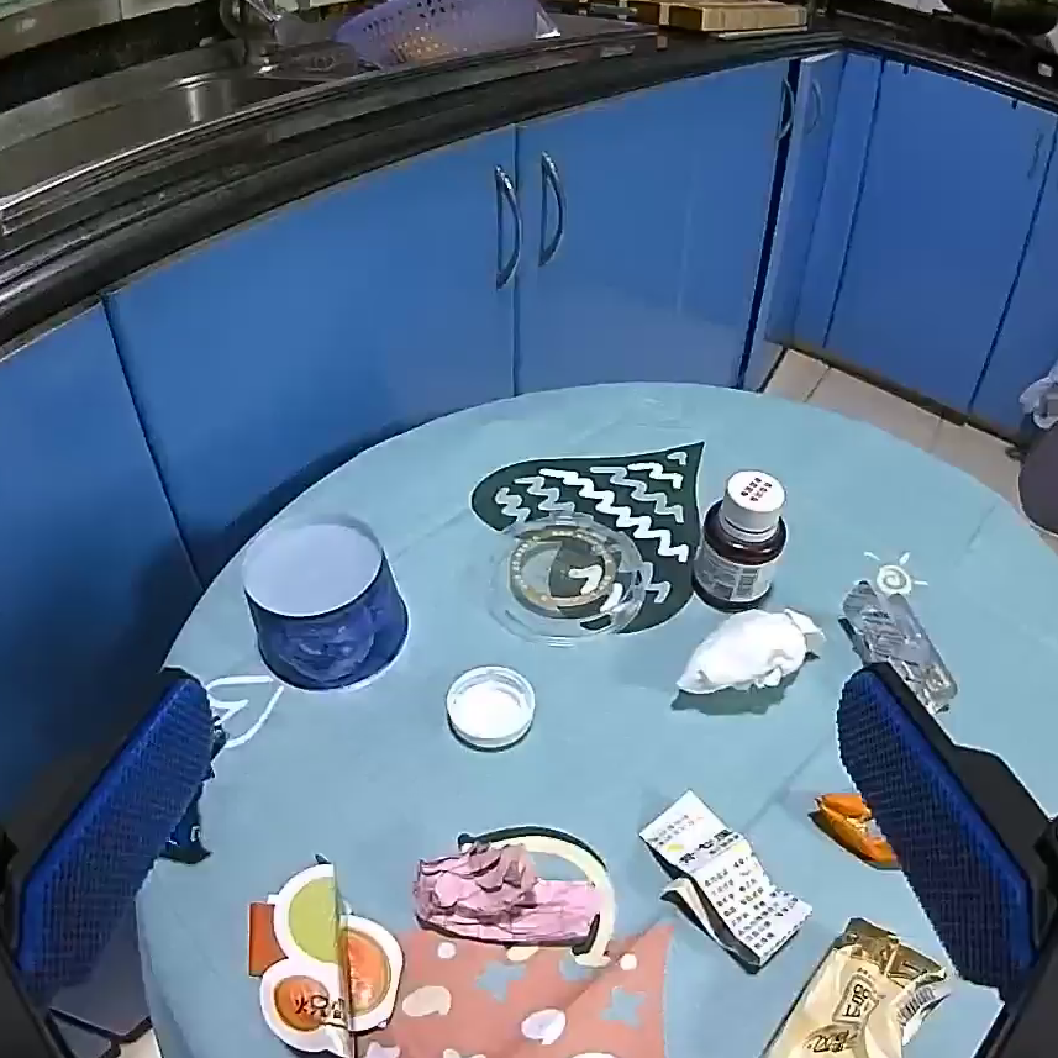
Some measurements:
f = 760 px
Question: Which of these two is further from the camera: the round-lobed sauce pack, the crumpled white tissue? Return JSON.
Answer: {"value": "crumpled white tissue"}

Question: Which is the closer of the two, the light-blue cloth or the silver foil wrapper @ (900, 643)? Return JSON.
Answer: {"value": "silver foil wrapper"}

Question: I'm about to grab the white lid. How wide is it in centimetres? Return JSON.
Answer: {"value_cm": 4.2}

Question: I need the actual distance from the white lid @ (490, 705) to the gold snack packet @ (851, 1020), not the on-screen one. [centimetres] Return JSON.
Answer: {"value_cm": 21.7}

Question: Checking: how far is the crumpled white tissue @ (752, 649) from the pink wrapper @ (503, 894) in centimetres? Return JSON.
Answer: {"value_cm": 15.8}

